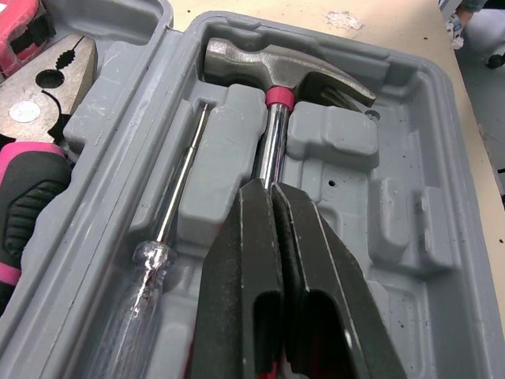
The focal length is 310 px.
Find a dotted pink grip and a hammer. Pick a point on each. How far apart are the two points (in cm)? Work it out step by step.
Dotted pink grip: at (278, 95), depth ≈ 12.9 cm
Hammer: at (288, 74), depth ≈ 13.3 cm
Offset across the image ≈ 1.1 cm
Depth offset = 13.3 - 12.9 = 0.4 cm
Total distance = sqrt(offset across the image^2 + depth offset^2) = sqrt(1.1^2 + 0.4^2) = 1.2 cm
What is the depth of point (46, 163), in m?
0.100
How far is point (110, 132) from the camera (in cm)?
10.9
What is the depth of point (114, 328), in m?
0.086
